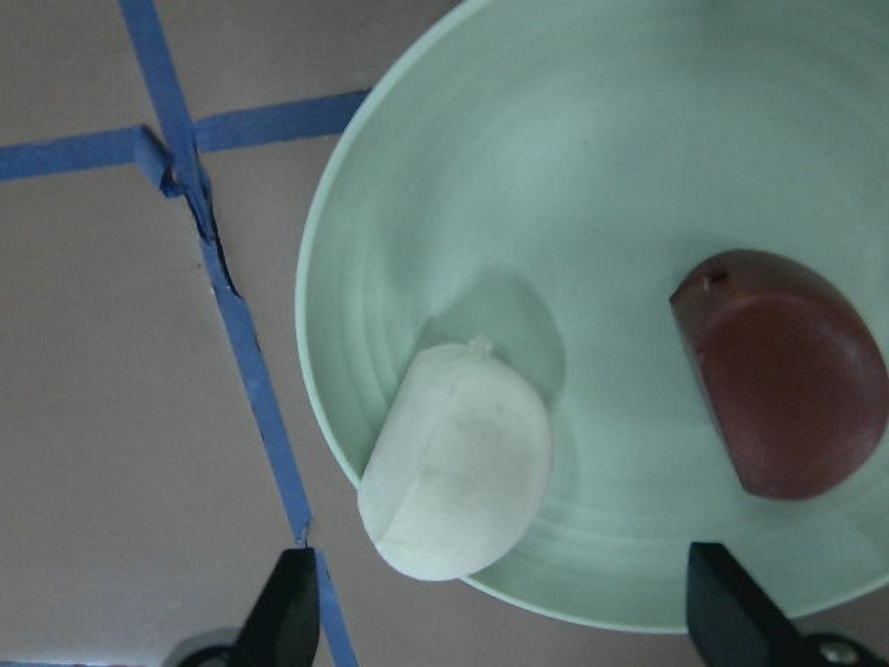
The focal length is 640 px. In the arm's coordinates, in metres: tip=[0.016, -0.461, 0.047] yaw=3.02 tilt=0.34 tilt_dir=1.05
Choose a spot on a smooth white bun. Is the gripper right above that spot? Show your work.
Smooth white bun: at (459, 467)
Going straight down, the gripper lands at: (501, 532)
Error right in the picture ≈ -0.011 m
Error up in the picture ≈ 0.020 m
Picture right, in the arm's axes = (cos(yaw), sin(yaw)) = (cos(3.02), sin(3.02)) = (-0.993, 0.121)
Picture up, in the arm's axes = (-sin(yaw), cos(yaw)) = (-0.121, -0.993)
Move = error right × picture right + error up × picture up = -0.011 × (-0.993, 0.121) + 0.020 × (-0.121, -0.993) = (0.009, -0.021) m
New position = tip + move = (0.016, -0.461) + (0.009, -0.021) = (0.025, -0.482) m
Length of the move = √(0.009² + (-0.021)²) = 0.023 m
Lined up (within 0.02 m)? 0.023 ≥ 0.02, so no
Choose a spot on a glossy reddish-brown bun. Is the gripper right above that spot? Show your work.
Glossy reddish-brown bun: at (784, 377)
Going straight down, the gripper lands at: (501, 532)
Error right in the picture ≈ 0.064 m
Error up in the picture ≈ 0.048 m
Picture right, in the arm's axes = (cos(yaw), sin(yaw)) = (cos(3.02), sin(3.02)) = (-0.993, 0.121)
Picture up, in the arm's axes = (-sin(yaw), cos(yaw)) = (-0.121, -0.993)
Move = error right × picture right + error up × picture up = 0.064 × (-0.993, 0.121) + 0.048 × (-0.121, -0.993) = (-0.069, -0.040) m
New position = tip + move = (0.016, -0.461) + (-0.069, -0.040) = (-0.053, -0.501) m
Length of the move = √((-0.069)² + (-0.040)²) = 0.080 m
Lined up (within 0.02 m)? 0.080 ≥ 0.02, so no
